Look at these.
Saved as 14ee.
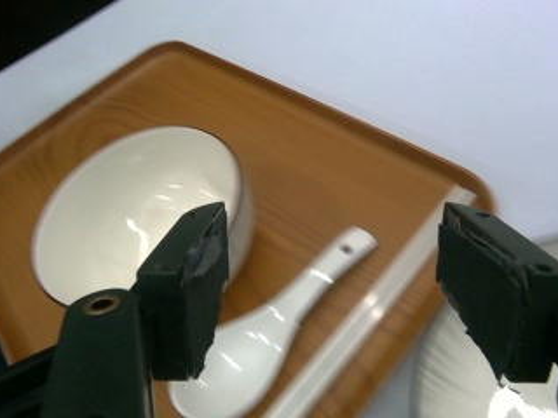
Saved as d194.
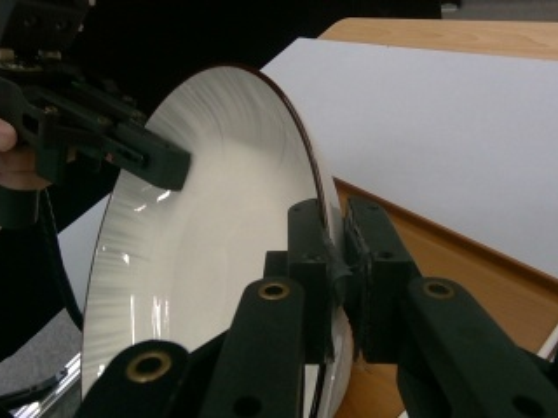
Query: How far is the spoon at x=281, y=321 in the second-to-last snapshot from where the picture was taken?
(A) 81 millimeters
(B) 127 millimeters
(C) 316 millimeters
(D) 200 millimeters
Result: D
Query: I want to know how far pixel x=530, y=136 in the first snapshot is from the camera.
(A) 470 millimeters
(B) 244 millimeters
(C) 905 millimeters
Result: B
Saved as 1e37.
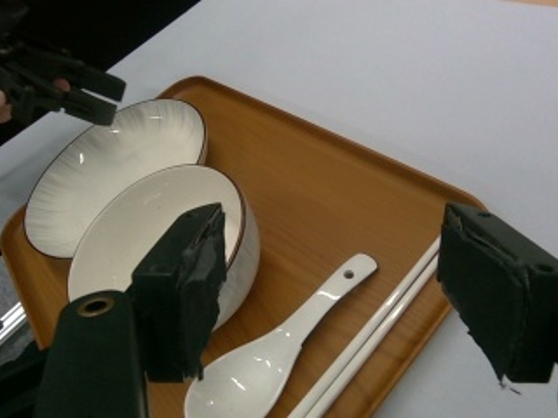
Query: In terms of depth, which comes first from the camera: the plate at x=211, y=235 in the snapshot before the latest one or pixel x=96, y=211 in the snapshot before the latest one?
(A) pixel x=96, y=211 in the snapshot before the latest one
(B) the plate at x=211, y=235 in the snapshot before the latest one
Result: B
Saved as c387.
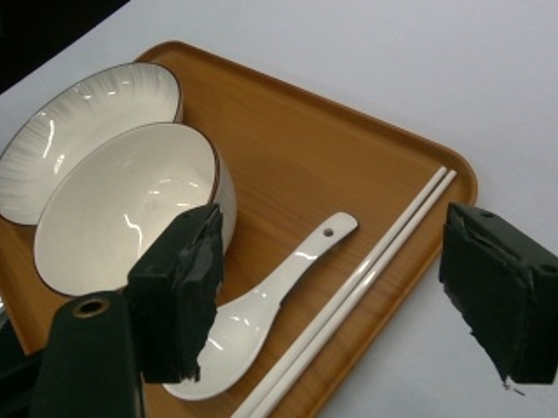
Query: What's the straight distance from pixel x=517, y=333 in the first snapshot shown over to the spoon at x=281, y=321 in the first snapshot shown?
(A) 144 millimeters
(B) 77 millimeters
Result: A
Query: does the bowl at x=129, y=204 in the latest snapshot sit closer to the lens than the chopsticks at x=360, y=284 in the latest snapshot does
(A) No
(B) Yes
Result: A
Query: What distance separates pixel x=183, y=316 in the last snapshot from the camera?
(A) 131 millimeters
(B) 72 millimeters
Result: B
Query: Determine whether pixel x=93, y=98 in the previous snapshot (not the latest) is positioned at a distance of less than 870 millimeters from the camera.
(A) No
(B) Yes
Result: B
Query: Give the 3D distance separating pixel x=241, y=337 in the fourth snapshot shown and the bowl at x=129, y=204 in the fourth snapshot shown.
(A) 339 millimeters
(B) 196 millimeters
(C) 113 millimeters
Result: C
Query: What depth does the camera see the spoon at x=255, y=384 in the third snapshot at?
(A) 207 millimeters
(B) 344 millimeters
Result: A
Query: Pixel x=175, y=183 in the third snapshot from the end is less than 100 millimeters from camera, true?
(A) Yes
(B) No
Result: B
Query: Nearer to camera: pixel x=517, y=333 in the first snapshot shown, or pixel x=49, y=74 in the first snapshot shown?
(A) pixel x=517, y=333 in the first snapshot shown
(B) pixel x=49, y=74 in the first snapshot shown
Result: A
